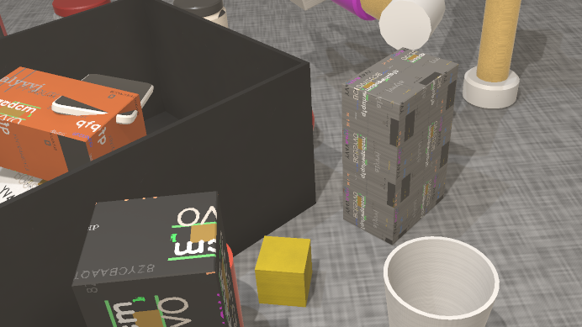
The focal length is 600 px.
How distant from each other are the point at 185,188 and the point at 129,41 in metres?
0.318

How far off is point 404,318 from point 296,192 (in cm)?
23.9

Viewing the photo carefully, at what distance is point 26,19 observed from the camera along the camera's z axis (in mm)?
1163

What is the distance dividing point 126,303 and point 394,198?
1.010 ft

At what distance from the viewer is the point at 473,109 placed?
2.615 feet

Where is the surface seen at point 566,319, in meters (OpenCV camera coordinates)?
(0.235, 0.133, 0.511)

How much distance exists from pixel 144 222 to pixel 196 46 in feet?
1.274

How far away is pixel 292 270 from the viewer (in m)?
0.518

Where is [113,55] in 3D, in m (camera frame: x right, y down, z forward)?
(-0.222, -0.135, 0.746)

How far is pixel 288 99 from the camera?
559 mm

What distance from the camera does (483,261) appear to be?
43.2 centimetres

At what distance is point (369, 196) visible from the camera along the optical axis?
0.585 metres

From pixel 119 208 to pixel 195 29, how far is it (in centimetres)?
36.7

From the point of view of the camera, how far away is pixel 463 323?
1.289 ft

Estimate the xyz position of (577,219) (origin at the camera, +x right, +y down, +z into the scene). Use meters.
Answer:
(0.293, 0.058, 0.611)

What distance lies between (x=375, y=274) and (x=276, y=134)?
0.531 feet

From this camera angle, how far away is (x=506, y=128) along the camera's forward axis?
2.481ft

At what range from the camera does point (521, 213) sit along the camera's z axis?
62.4 centimetres
